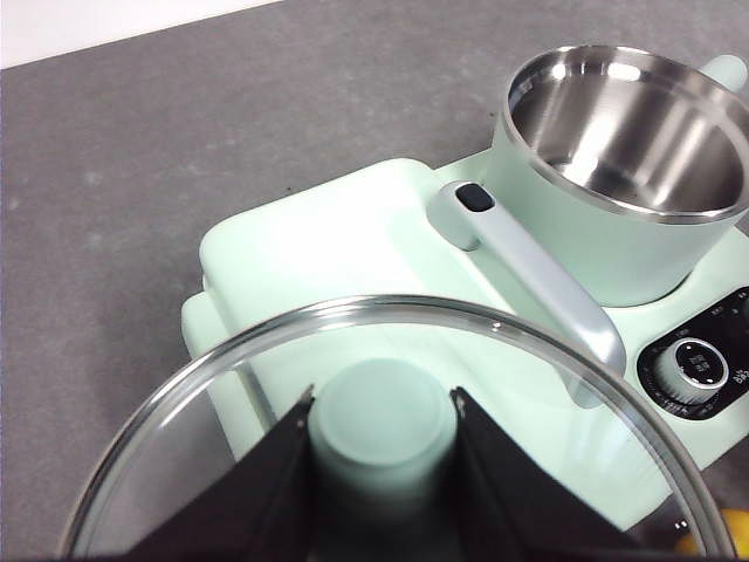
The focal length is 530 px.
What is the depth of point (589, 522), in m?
0.071
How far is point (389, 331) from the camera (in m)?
0.197
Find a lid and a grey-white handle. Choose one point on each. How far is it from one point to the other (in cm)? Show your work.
Lid: pixel (612, 451), depth ≈ 15.8 cm
Grey-white handle: pixel (464, 213), depth ≈ 29.5 cm
Gap across the image ≈ 9.1 cm
Depth gap = 29.5 − 15.8 = 13.7 cm
Total distance = √(gap across the image² + depth gap²) = √(9.1² + 13.7²) = 16.4 cm
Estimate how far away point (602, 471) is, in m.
0.164
